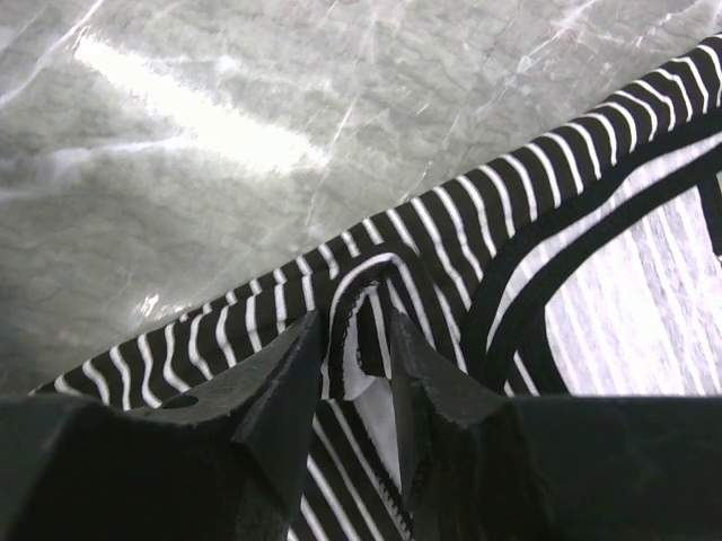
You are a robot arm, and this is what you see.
The striped fabric near (417, 259) is located 3.6 cm from the end effector's fingertips.
